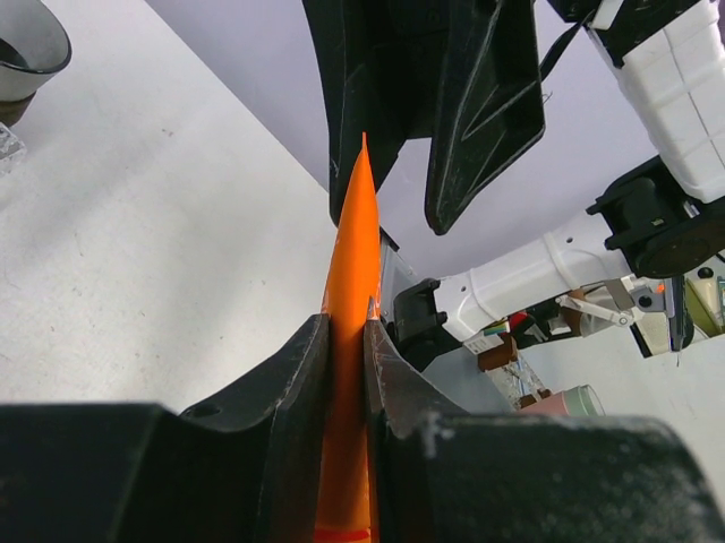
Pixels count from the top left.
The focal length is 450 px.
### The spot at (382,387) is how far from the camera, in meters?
It's about 0.087 meters away.

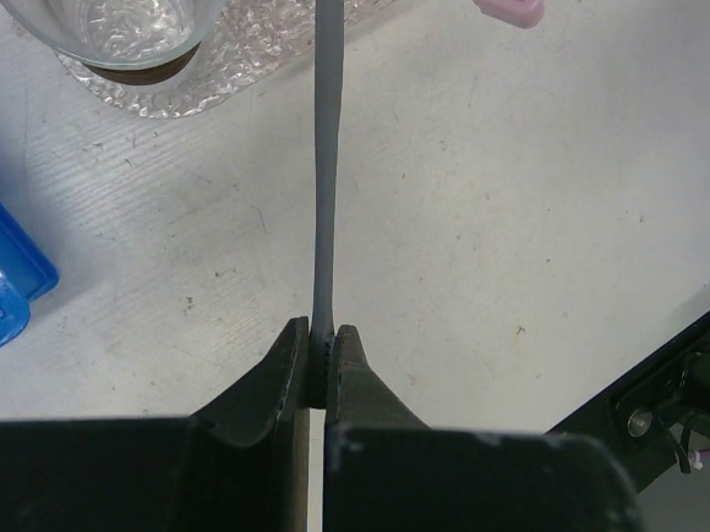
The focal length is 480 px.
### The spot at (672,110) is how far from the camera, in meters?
It's about 0.415 meters away.

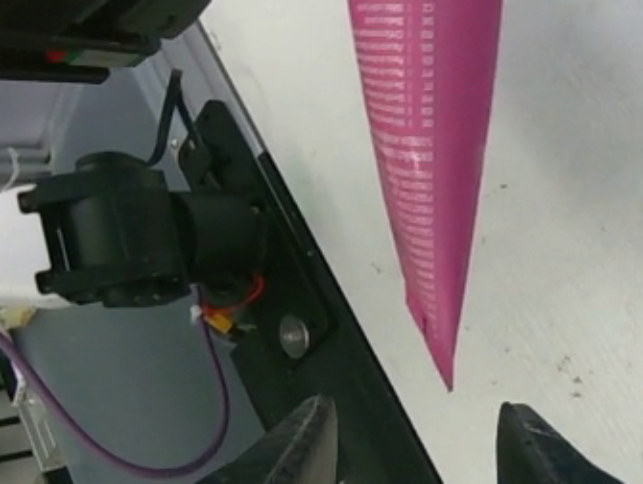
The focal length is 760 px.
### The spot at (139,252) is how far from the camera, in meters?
It's about 0.454 meters away.

